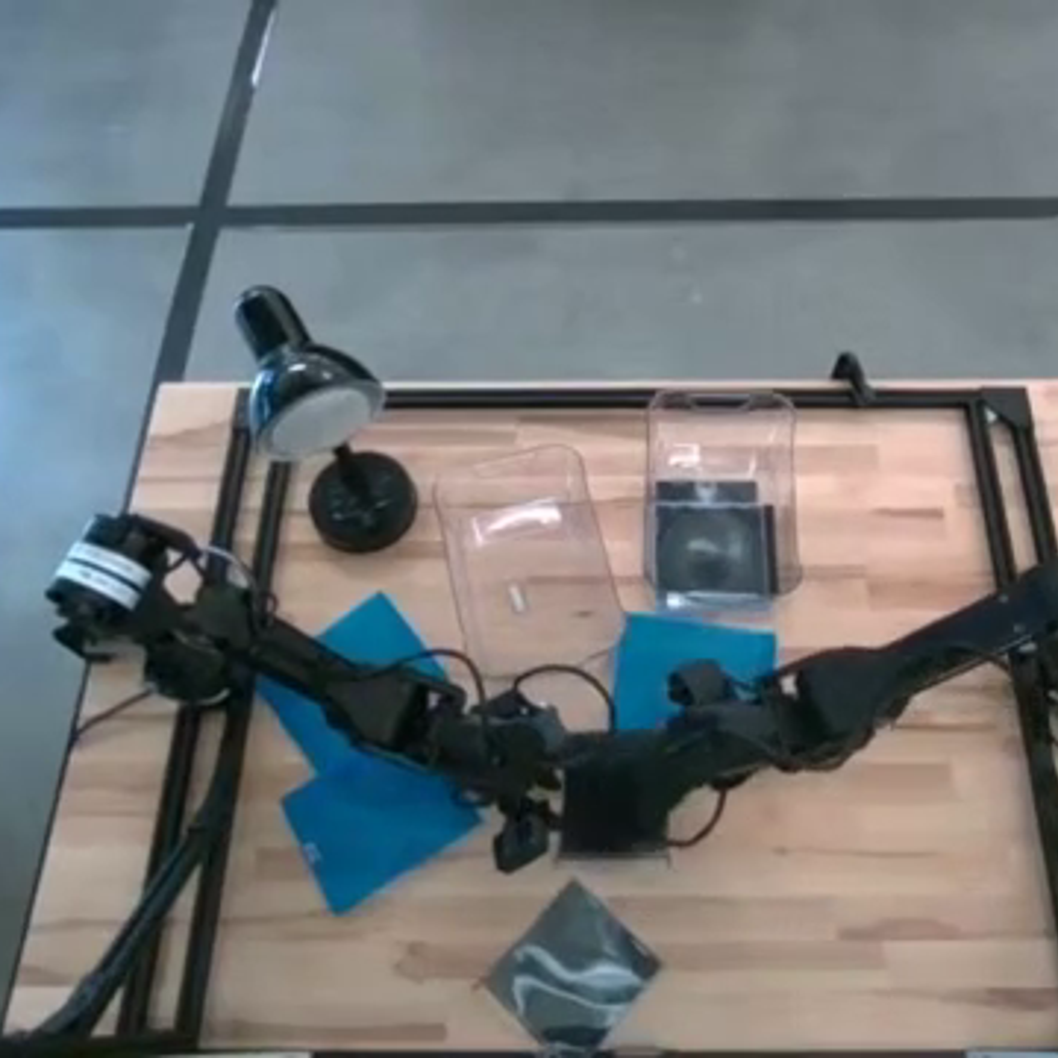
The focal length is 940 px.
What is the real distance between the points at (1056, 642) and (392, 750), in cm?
62.9
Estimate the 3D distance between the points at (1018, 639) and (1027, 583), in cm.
4.0
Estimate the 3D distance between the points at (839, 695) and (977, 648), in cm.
11.0
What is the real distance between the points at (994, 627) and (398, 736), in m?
0.489
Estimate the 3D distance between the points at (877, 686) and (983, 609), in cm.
9.8
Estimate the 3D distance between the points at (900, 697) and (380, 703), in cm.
42.6
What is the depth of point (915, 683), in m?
0.705
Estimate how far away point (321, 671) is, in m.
0.741
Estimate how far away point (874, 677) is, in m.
0.721
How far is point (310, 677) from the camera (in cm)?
73.2
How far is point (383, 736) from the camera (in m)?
0.794
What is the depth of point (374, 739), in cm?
79.7
